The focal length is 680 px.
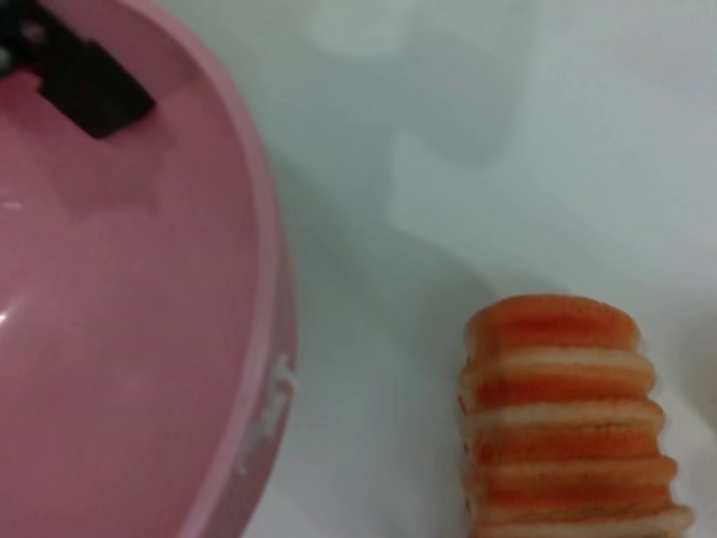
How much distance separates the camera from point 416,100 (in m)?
0.300

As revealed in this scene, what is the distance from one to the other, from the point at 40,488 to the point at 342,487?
4.03 inches

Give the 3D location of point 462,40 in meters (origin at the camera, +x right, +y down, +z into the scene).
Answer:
(0.044, -0.105, 0.313)

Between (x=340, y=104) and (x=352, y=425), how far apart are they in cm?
14.5

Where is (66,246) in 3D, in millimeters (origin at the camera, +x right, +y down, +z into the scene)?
(-115, -9, 263)

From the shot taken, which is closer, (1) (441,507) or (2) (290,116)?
(1) (441,507)

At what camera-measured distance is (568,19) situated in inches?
12.22

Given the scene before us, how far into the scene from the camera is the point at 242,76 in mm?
318

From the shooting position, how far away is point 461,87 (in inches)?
11.81

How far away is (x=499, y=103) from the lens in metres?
0.294

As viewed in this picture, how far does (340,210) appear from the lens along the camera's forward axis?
277mm

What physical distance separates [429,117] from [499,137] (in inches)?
1.24

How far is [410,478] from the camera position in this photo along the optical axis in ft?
0.739

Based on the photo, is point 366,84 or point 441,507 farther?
point 366,84

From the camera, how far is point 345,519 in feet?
0.726

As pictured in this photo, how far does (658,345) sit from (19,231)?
0.789 ft

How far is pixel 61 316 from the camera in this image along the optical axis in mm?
257

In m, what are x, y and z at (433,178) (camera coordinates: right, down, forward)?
(0.028, -0.038, 0.280)

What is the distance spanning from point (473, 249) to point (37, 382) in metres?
0.169

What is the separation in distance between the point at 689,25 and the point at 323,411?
0.759ft
